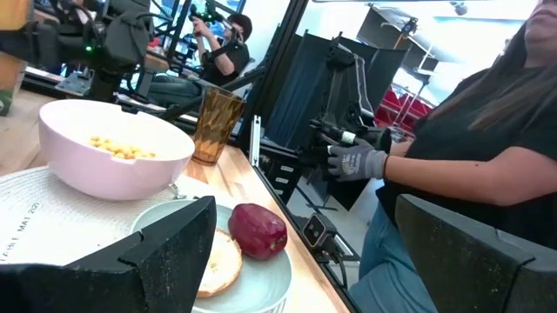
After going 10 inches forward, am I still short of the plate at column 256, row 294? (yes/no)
No
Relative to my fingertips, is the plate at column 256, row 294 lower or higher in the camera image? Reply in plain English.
In the camera image, the plate at column 256, row 294 appears lower than the fingertips.
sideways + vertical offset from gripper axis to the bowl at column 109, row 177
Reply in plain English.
The alignment correction needed for the bowl at column 109, row 177 in the tool frame is 8.0 inches left and 2.8 inches down.
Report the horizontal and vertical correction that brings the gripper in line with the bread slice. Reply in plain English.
To aim the arm at the bread slice, jog it 2.9 inches left and 6.2 inches down.
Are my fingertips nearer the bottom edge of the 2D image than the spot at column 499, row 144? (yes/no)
Yes.
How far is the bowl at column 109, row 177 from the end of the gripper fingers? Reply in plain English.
The distance from the fingertips to the bowl at column 109, row 177 is 11.3 inches.
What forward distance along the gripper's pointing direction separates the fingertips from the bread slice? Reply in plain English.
Looking down the gripper's axis, the fingertips are behind the bread slice by 5.8 inches.
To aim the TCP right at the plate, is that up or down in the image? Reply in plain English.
In my own camera frame, to point at the plate I have to go down.
